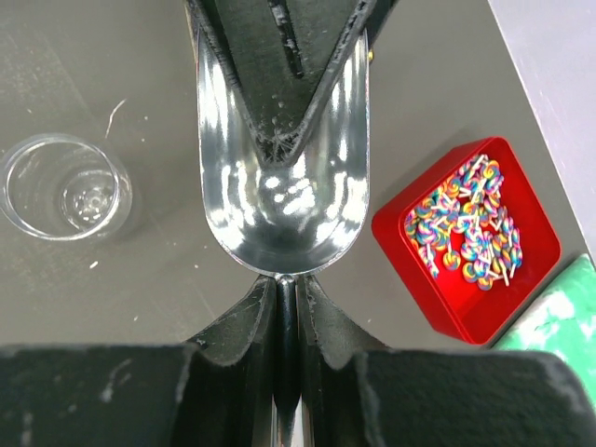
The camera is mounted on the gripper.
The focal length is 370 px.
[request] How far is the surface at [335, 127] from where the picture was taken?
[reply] Depth: 12.1 cm.
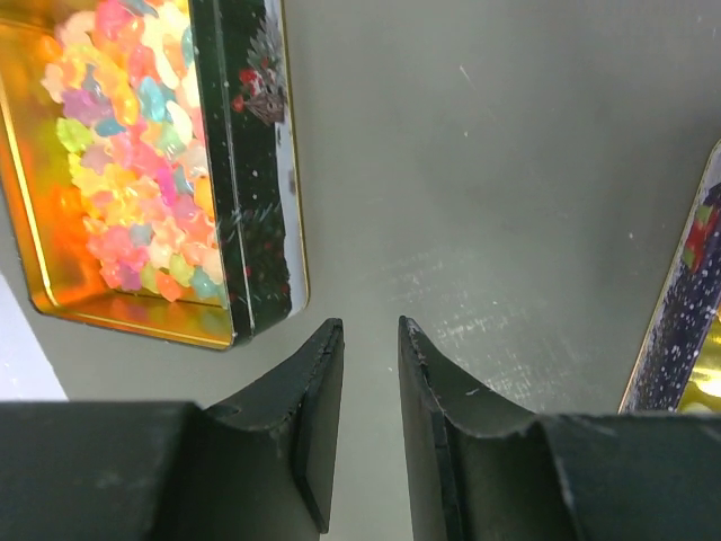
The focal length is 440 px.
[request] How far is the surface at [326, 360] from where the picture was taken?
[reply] Depth: 10.3 cm.
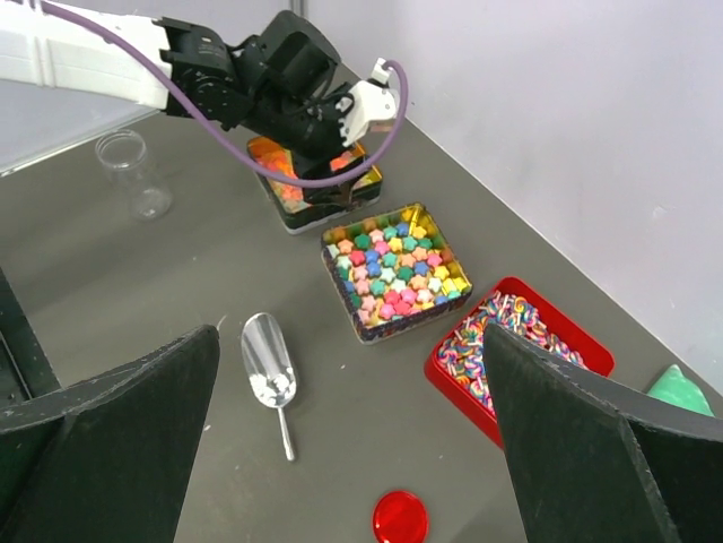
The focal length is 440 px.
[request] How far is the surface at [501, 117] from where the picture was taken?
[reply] Depth: 68.2 cm.
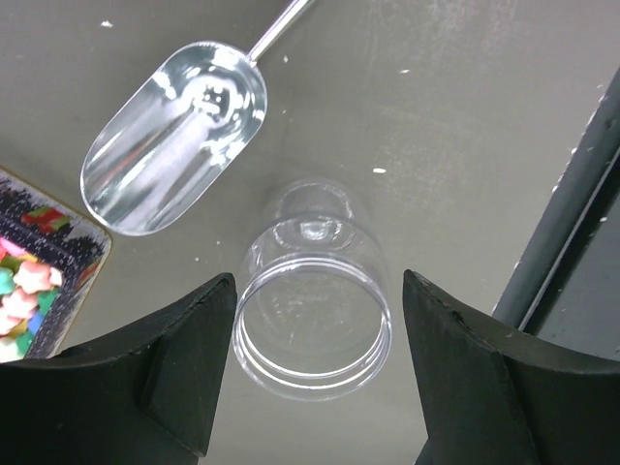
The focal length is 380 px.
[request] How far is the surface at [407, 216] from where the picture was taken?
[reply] Depth: 26.1 cm.
